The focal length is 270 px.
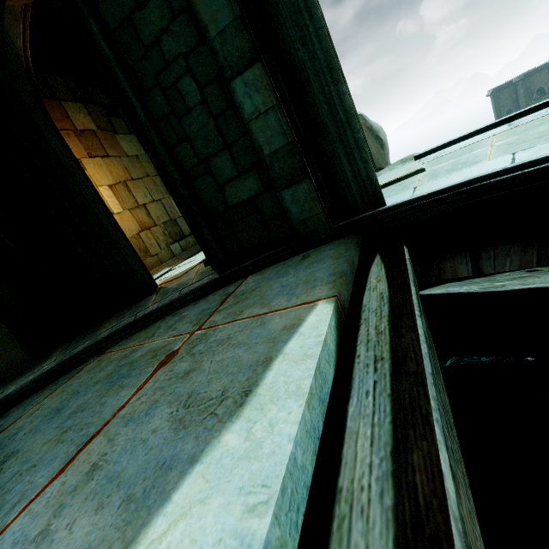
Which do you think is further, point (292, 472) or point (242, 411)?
point (242, 411)

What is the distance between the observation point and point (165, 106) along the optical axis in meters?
3.21

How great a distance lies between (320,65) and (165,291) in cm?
410

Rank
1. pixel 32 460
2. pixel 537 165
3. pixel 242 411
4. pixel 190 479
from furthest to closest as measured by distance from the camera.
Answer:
1. pixel 537 165
2. pixel 32 460
3. pixel 242 411
4. pixel 190 479

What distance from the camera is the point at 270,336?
1773 mm

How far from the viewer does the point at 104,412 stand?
1.88 metres

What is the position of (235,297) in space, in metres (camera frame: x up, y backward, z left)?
(-0.24, -2.92, 0.42)

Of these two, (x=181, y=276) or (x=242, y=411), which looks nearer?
(x=242, y=411)

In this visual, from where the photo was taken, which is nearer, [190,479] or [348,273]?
[190,479]

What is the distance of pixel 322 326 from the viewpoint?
1598 millimetres

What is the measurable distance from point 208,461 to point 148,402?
83cm

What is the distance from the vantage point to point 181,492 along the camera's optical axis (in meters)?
1.00

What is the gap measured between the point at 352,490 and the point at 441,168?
4138 mm

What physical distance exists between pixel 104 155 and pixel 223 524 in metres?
9.17

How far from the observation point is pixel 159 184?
9086 millimetres

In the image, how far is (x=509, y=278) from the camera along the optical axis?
6.10 feet

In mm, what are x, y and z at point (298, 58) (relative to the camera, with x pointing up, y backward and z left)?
(2144, -2729, -243)

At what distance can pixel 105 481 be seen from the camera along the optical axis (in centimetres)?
124

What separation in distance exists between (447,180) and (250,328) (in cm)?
274

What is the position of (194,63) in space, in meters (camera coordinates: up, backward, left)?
(2.24, -2.92, 0.85)

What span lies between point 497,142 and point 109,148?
8954 millimetres

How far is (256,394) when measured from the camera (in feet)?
4.32

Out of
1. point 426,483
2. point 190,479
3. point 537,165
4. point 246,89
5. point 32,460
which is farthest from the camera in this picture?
point 246,89
